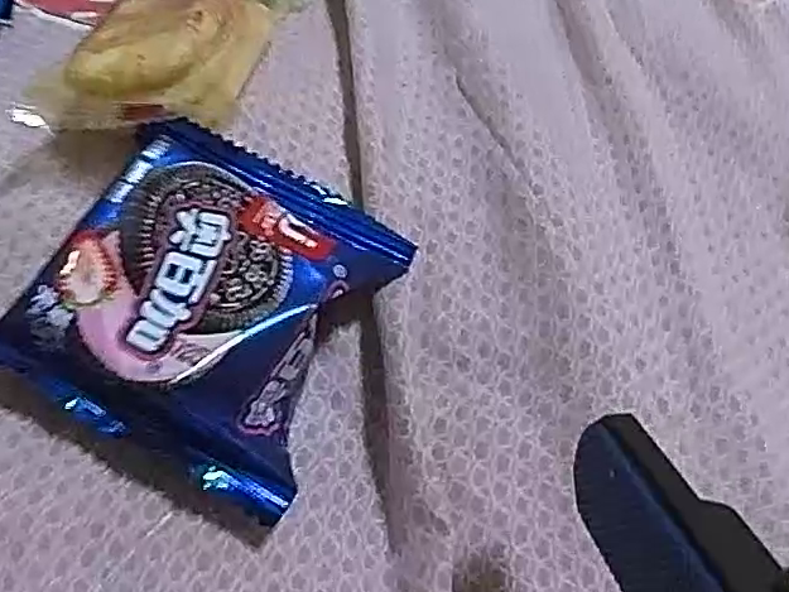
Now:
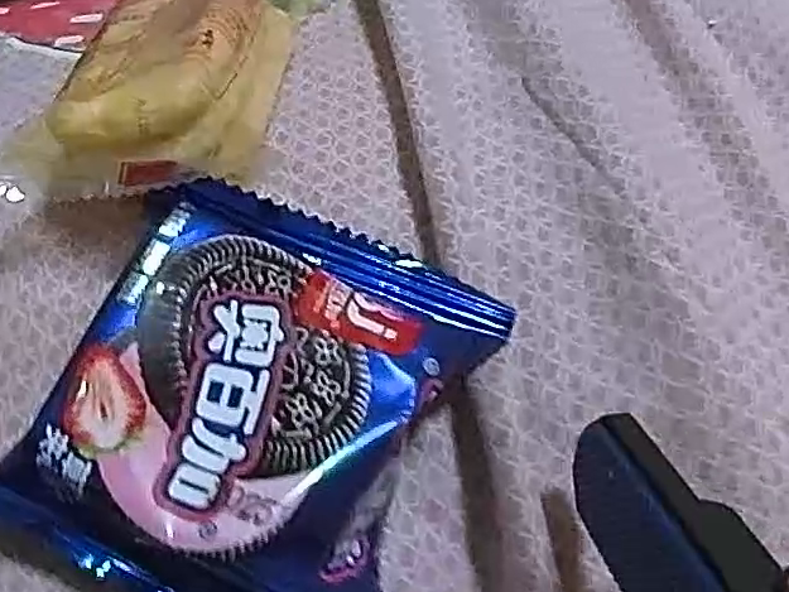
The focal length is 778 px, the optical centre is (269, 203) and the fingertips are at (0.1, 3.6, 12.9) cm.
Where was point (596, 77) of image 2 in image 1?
[518, 80]
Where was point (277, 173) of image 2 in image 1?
[243, 129]
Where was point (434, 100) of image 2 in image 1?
[378, 85]
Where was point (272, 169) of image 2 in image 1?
[239, 125]
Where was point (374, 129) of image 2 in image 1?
[327, 105]
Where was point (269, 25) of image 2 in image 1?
[250, 15]
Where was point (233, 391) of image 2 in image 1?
[185, 272]
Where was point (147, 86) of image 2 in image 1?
[146, 46]
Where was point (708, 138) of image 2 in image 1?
[611, 137]
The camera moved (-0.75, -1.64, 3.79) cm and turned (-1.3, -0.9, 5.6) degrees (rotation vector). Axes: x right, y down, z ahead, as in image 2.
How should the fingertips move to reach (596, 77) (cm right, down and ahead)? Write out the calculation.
Match in image 1: (518, 80)
Lens distortion: too large to triangulate
Estimated depth ≈ 17.5 cm
Right of the camera ≈ 7.9 cm
Down from the camera ≈ -3.1 cm
Offset = (right, down, depth) - fingertips = (7.9, -3.1, 17.5) - (0.1, 3.6, 12.9) = (7.8, -6.7, 4.6) cm
Would the fingertips close on that exact spot? no
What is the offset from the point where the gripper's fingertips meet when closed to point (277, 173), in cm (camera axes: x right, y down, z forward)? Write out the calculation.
Match in image 1: (243, 129)
Lens distortion: small
Without the rotation = (243, 129) rotated by (1.3, 0.9, -5.6) degrees = (247, 114)
Shift in y = 114 - 173 = -59 px
Pixels from centre = 114 - 203 = -89 px
Depth = (focal length · move down - pixels from centre · move ahead) / shift = (778 · (-1.64) - (-89) · 3.79) / (-59) = (-1275.92 - (-337.31)) / (-59) = -938.61 / (-59) = 15.9 cm
Right of the camera = (x - centre x) · depth / focal length = (277 - 269) · 15.9 / 778 = 0.2 cm
Down from the camera = (y - centre y) · depth / focal length = (173 - 203) · 15.9 / 778 = -0.6 cm
Offset = (right, down, depth) - fingertips = (0.2, -0.6, 15.9) - (0.1, 3.6, 12.9) = (0.1, -4.2, 3.0) cm
Would the fingertips close on that exact spot? no
